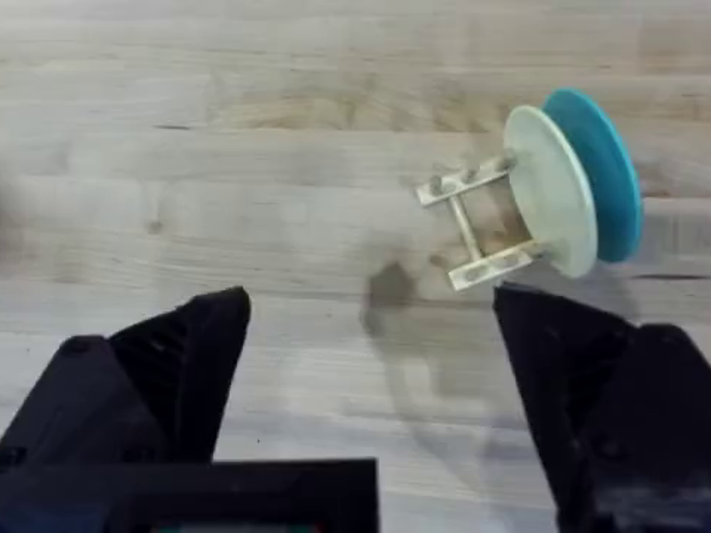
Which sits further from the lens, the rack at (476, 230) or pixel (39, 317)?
pixel (39, 317)
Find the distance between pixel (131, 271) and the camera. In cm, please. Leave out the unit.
45.9
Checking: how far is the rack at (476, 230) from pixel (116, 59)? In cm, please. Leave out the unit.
33.4
